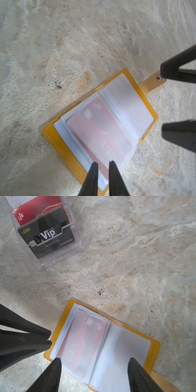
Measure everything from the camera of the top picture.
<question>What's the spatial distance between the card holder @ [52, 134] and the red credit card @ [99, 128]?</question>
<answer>2.2 inches</answer>
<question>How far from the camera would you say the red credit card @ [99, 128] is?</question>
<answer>5.6 inches</answer>
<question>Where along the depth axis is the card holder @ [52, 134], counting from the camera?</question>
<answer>5.0 inches</answer>
